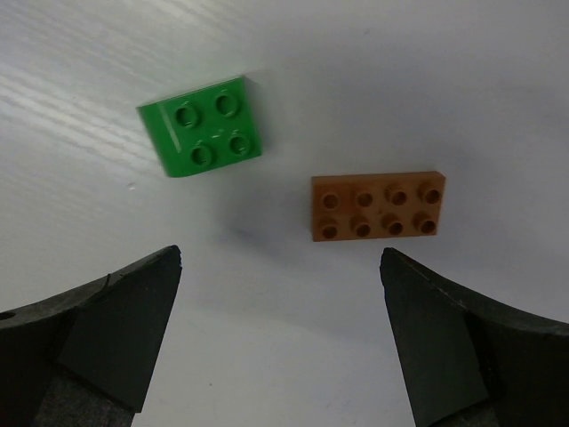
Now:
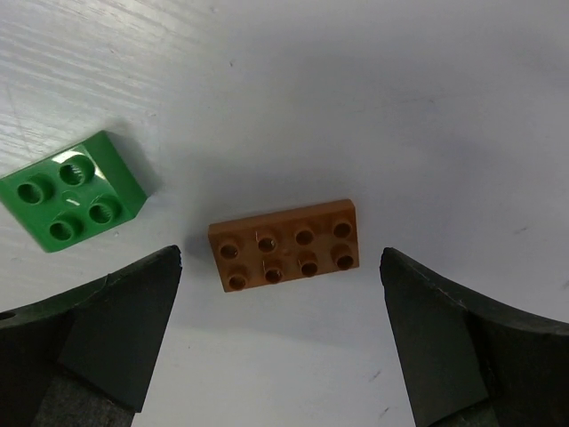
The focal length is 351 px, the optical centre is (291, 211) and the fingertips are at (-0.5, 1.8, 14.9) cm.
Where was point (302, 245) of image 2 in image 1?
[395, 206]
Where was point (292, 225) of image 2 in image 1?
[389, 186]
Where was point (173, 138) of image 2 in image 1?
[302, 94]
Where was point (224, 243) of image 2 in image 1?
[328, 192]
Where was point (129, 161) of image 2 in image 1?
[258, 108]
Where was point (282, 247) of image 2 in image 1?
[376, 205]
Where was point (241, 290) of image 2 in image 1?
[330, 241]
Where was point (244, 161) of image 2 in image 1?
[356, 123]
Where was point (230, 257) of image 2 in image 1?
[330, 207]
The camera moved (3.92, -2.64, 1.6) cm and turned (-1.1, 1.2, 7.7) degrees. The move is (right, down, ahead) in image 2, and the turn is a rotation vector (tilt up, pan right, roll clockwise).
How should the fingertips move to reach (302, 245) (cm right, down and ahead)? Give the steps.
In image 1: (395, 206)
Lens distortion: small
Corrected for the turn = (395, 206) rotated by (1.1, -1.2, -7.7) degrees = (385, 186)
Parallax in x = 385 - 302 = 83 px
Pixels from centre = 385 - 291 = 94 px
Depth = (focal length * move right - pixels from centre * move ahead) / parallax = (351 * 3.92 - 94 * 1.6) / 83 = (1375.92 - 150.4) / 83 = 1225.52 / 83 = 14.8 cm
Right of the camera = (x - centre x) * depth / focal length = (302 - 291) * 14.8 / 351 = 0.5 cm
Down from the camera = (y - centre y) * depth / focal length = (245 - 211) * 14.8 / 351 = 1.4 cm
From the fingertips = (right, down, depth) - fingertips = (0.5, 1.4, 14.8) - (-0.5, 1.8, 14.9) = (1.0, -0.4, -0.1) cm
Between the fingers? yes
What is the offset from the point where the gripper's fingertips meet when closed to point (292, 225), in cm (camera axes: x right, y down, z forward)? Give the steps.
In image 1: (389, 186)
Lens distortion: small
Corrected for the turn = (389, 186) rotated by (1.1, -1.2, -7.7) degrees = (377, 167)
Parallax in x = 377 - 292 = 85 px
Pixels from centre = 377 - 291 = 86 px
Depth = (focal length * move right - pixels from centre * move ahead) / parallax = (351 * 3.92 - 86 * 1.6) / 85 = (1375.92 - 137.6) / 85 = 1238.32 / 85 = 14.6 cm
Right of the camera = (x - centre x) * depth / focal length = (292 - 291) * 14.6 / 351 = 0.0 cm
Down from the camera = (y - centre y) * depth / focal length = (225 - 211) * 14.6 / 351 = 0.6 cm
From the fingertips = (right, down, depth) - fingertips = (0.0, 0.6, 14.6) - (-0.5, 1.8, 14.9) = (0.5, -1.2, -0.3) cm
Between the fingers? maybe
